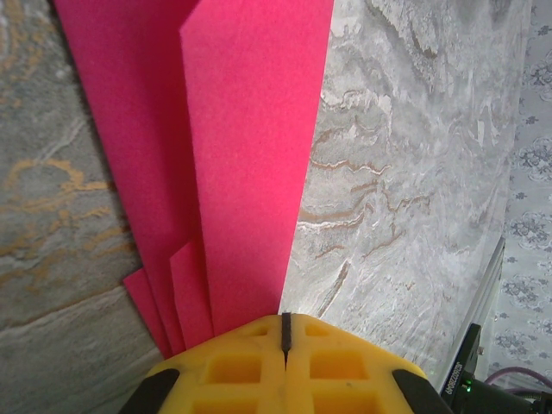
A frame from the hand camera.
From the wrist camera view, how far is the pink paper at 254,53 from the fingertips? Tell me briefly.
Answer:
That's about 7.1 centimetres.
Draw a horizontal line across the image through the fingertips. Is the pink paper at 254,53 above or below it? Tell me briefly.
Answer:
In the image, the pink paper at 254,53 is above the fingertips.
